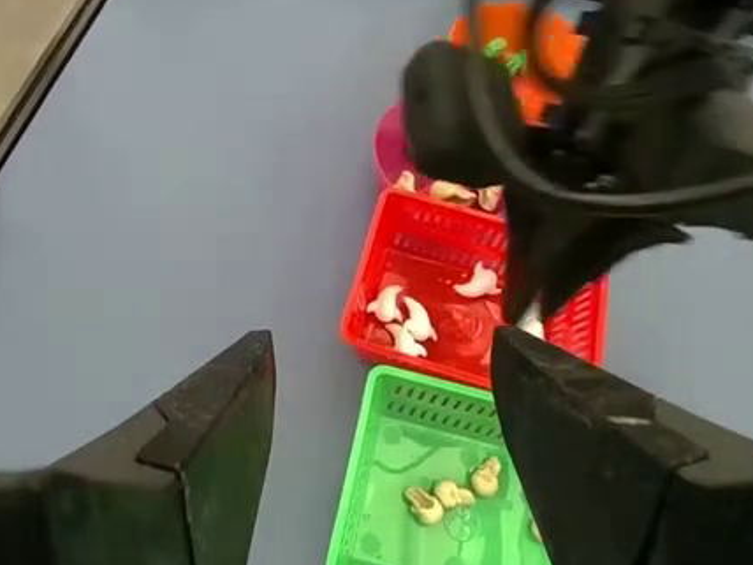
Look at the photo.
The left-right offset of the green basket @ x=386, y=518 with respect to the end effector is 2 cm to the right.
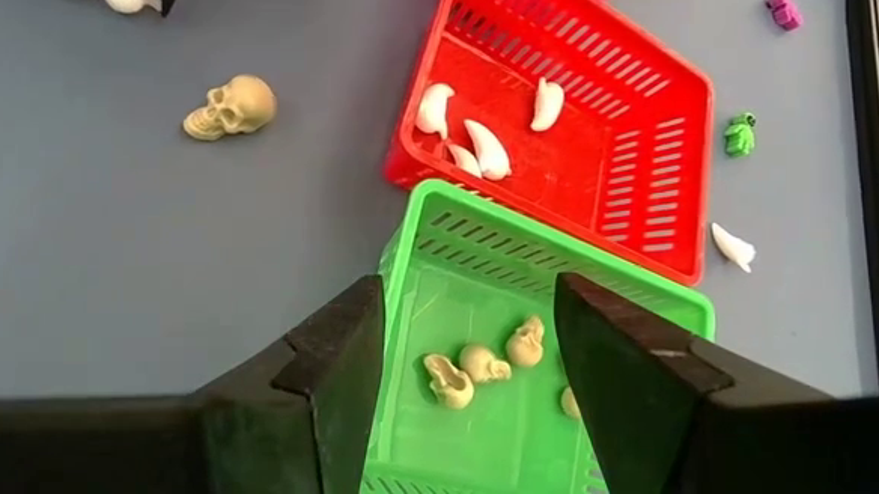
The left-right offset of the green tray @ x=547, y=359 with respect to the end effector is 5 cm to the right.
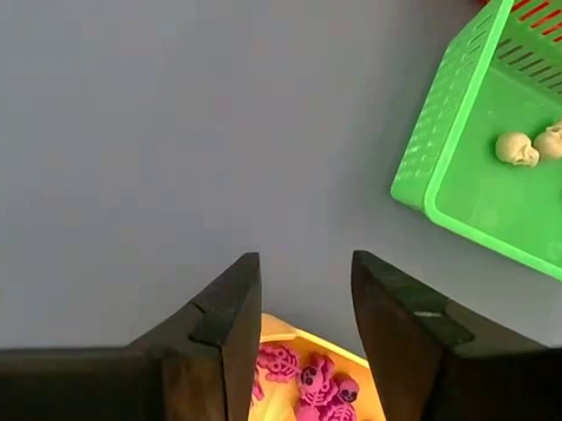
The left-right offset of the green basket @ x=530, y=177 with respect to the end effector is 14 cm to the right.
